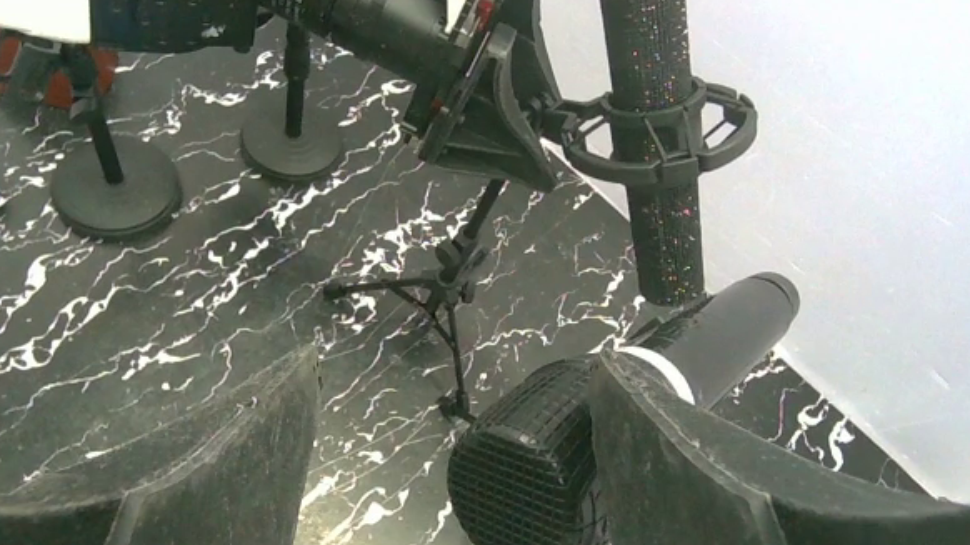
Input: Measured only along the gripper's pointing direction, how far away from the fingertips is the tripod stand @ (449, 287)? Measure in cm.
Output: 28.4
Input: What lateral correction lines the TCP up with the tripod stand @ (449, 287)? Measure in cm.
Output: left: 0.8
